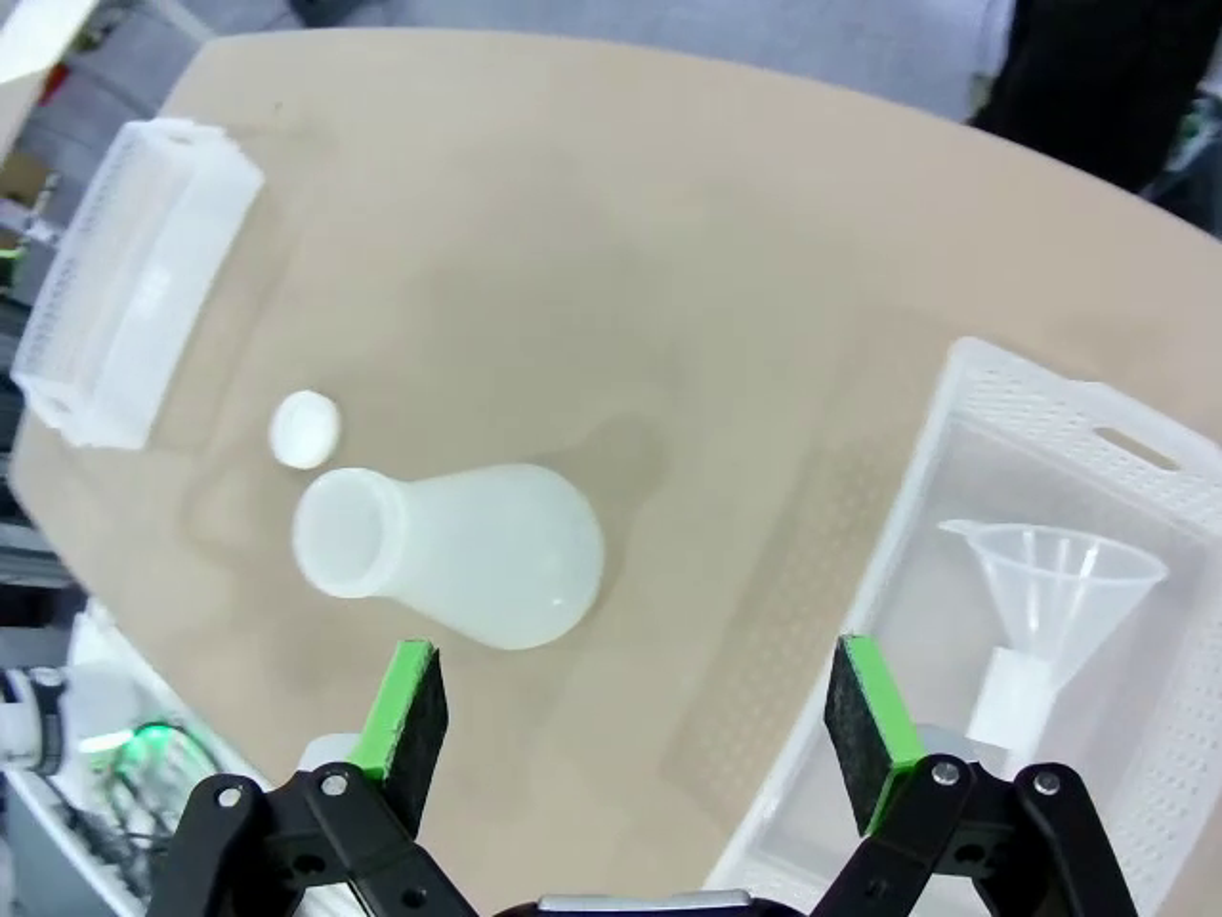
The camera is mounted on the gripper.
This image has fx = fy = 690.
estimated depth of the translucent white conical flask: 10.7 inches
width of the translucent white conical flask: 2.6 inches
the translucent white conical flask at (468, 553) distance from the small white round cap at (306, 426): 9.6 inches
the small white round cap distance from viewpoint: 17.6 inches
